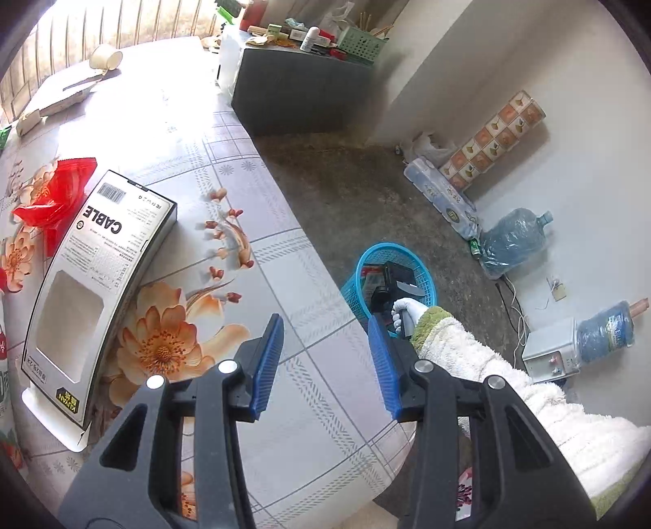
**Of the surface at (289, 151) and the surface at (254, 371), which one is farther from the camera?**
The surface at (289, 151).

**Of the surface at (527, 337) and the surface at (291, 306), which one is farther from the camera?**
The surface at (527, 337).

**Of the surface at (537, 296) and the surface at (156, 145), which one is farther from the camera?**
The surface at (537, 296).

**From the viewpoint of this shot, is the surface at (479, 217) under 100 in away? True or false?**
True.

